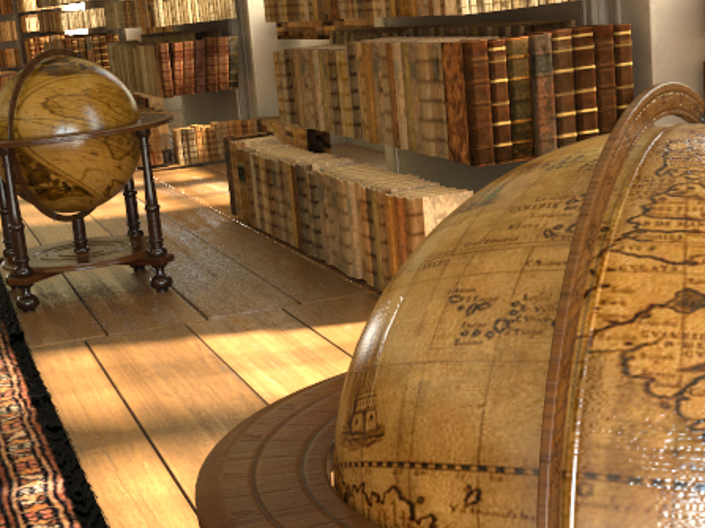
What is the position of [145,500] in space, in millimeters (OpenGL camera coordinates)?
(-693, -795, -4631)

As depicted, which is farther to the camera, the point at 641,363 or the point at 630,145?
the point at 630,145

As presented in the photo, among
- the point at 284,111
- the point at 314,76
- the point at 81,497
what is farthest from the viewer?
the point at 284,111

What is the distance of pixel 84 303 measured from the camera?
7.98m

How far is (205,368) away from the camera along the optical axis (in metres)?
6.28

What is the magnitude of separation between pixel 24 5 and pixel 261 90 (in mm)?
15712

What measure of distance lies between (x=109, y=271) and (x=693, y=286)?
299 inches

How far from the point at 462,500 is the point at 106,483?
3.46 meters

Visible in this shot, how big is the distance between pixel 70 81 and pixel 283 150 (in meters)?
2.16

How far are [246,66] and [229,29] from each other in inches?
18.0

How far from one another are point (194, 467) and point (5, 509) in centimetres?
71

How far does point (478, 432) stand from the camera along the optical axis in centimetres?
155

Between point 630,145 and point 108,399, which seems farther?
point 108,399

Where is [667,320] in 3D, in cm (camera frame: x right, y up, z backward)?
(33, -6, -150)

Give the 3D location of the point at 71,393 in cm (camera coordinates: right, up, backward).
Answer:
(-123, -57, -604)

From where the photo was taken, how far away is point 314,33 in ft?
43.3

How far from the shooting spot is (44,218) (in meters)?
11.6

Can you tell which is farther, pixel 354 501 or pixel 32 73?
pixel 32 73

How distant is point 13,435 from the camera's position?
17.7 ft

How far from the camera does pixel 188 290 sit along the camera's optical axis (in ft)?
26.3

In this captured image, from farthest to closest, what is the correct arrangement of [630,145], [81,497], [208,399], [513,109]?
[513,109] > [208,399] > [81,497] > [630,145]

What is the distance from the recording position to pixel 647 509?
145cm

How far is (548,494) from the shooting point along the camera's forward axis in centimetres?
144
